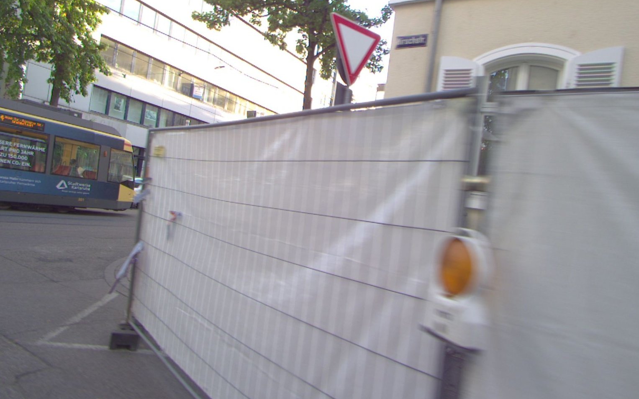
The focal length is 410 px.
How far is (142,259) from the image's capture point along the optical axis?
8.55 metres

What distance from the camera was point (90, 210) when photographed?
1509 centimetres

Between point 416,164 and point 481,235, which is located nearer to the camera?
point 481,235

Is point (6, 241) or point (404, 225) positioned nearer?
point (404, 225)

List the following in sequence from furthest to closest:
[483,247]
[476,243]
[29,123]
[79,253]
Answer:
[29,123] > [79,253] > [483,247] > [476,243]

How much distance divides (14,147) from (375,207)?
1468cm

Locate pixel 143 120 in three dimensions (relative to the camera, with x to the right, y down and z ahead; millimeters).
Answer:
(-12150, -5272, 28757)

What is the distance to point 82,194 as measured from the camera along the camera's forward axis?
48.4ft

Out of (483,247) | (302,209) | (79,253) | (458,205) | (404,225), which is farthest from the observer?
(79,253)

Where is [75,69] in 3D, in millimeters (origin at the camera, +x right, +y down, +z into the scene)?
(-11614, -5968, 19911)

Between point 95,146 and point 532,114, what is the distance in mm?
16352

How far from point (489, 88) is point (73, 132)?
15886mm

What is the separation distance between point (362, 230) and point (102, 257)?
7851mm

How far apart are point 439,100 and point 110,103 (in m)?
29.6

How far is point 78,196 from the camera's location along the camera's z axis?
14.6m

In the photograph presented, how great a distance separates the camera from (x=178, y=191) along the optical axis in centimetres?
359

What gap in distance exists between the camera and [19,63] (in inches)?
692

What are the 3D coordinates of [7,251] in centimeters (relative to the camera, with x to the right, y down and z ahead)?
(-552, 88, 736)

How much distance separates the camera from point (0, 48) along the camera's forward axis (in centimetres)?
1853

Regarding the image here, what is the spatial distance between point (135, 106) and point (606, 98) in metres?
31.3

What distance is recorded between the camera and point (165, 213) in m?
3.68

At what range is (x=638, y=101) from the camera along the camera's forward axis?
1221 mm
